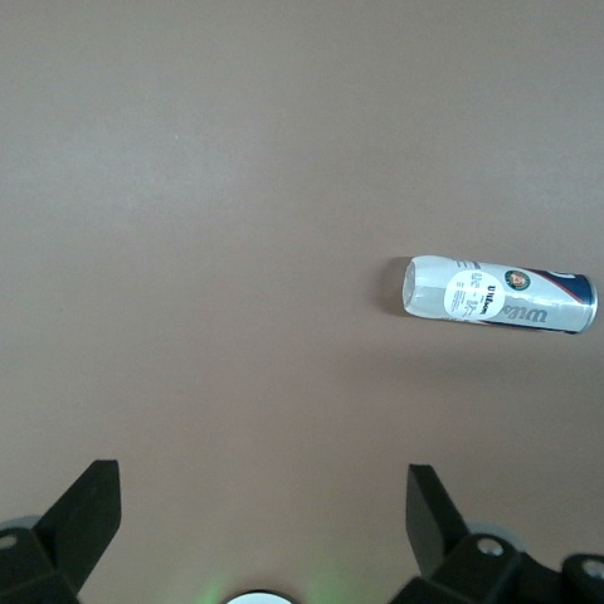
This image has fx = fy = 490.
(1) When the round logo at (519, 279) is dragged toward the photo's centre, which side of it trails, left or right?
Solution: right
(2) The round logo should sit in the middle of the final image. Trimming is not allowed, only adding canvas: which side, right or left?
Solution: right
